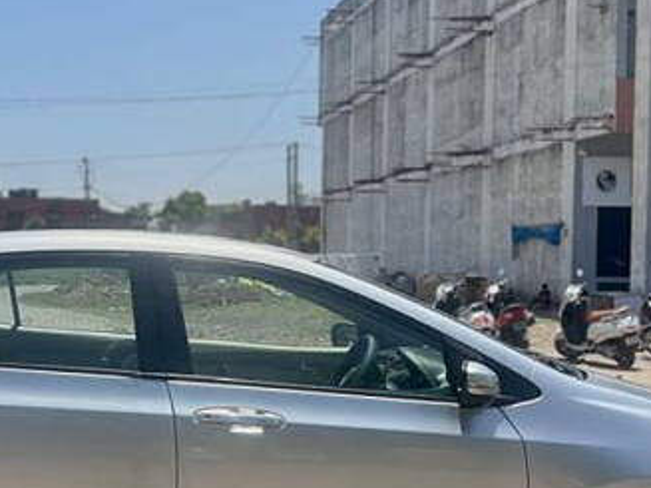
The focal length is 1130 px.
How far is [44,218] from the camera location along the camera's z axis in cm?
5745

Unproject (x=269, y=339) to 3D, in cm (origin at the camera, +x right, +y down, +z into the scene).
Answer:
(-21, 37, 430)

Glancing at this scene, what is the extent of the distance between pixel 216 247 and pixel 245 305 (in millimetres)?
263

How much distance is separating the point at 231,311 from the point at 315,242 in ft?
193

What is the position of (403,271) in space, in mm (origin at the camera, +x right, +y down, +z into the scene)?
(2741, 1007, 40634)

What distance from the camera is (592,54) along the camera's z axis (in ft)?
89.1

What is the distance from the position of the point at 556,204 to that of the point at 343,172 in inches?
954

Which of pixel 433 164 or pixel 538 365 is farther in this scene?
pixel 433 164

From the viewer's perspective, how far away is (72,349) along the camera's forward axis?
406cm

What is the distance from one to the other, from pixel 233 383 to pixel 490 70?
30581 mm

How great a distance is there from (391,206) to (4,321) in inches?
1583

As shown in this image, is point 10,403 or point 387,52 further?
point 387,52

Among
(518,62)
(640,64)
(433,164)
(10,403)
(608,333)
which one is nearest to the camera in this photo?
(10,403)

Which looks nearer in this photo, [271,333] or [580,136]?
[271,333]

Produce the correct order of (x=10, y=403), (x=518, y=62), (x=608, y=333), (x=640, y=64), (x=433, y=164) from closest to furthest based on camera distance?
(x=10, y=403), (x=608, y=333), (x=640, y=64), (x=518, y=62), (x=433, y=164)

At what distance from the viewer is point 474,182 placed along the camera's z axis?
35.0m

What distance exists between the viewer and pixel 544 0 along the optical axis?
98.6ft

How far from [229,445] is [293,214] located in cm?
6197

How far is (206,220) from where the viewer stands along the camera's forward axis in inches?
3074

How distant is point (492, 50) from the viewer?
110 feet

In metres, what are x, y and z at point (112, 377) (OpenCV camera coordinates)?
(-0.75, 0.47, 3.89)

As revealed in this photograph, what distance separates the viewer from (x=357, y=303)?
4.15 meters

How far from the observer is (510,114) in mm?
32073
